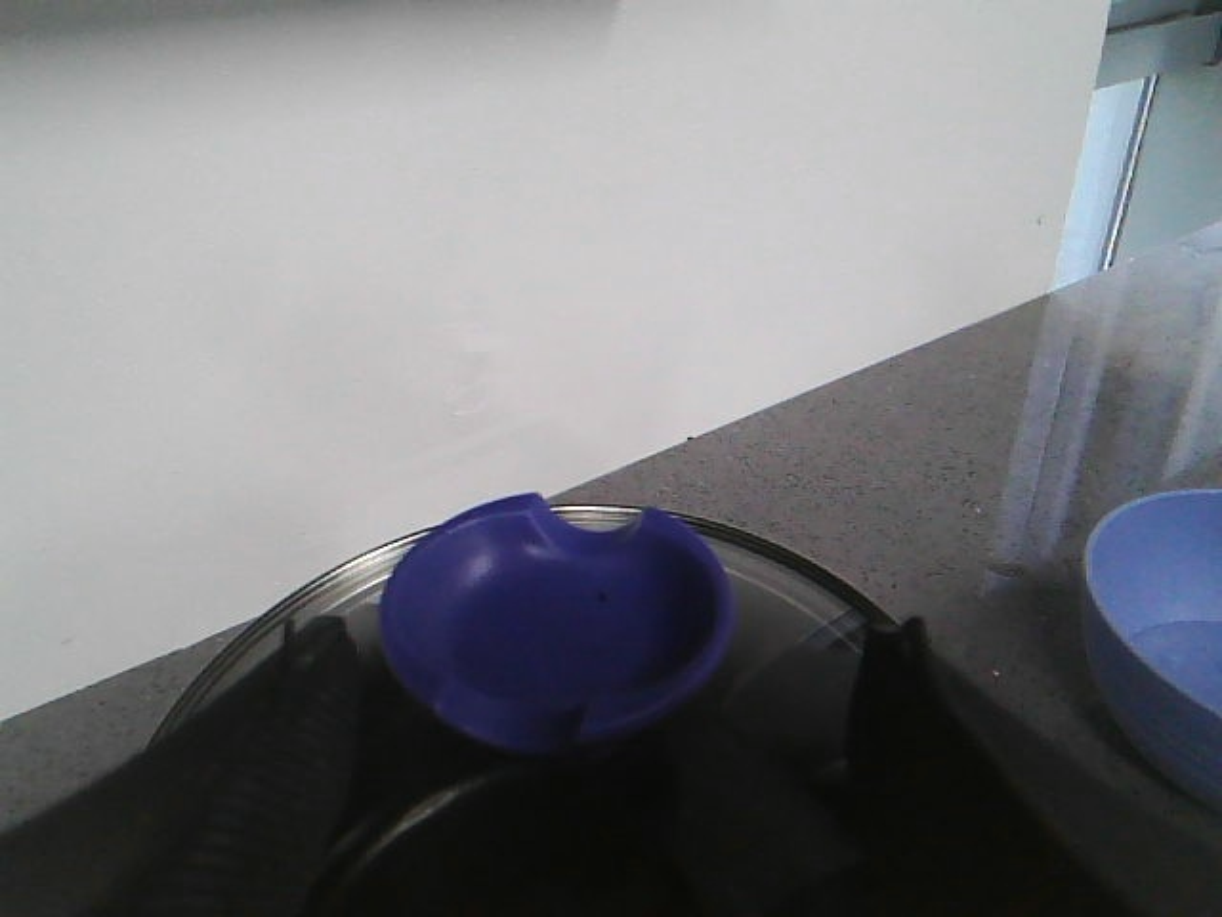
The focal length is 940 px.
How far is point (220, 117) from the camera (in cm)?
34.2
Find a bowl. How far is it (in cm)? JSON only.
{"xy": [1152, 621], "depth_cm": 37.3}
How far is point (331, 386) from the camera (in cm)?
41.0
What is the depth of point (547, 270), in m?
0.452
